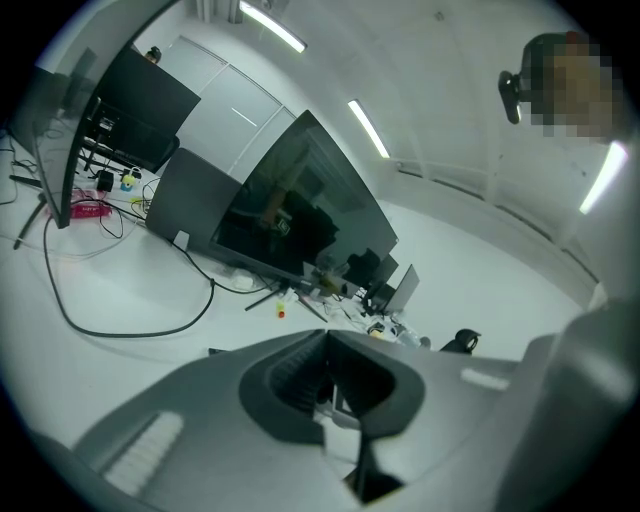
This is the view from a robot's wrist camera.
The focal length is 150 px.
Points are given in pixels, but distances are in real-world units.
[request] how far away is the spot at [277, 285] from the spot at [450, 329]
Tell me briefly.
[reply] roughly 267.9 cm
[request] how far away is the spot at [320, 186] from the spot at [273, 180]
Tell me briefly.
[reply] roughly 11.6 cm
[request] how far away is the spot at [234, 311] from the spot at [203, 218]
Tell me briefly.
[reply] roughly 27.0 cm
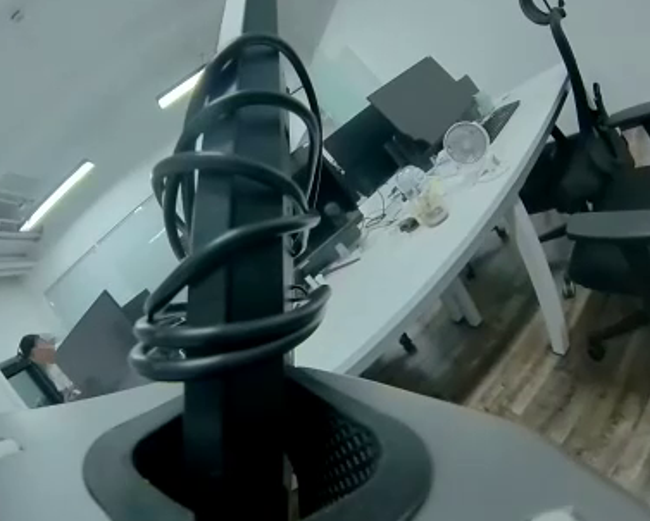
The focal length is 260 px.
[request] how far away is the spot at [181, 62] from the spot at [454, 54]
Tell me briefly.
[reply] roughly 323.9 cm
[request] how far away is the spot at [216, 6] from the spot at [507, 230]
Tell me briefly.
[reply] roughly 380.7 cm
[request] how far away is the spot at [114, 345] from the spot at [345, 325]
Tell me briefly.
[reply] roughly 72.6 cm
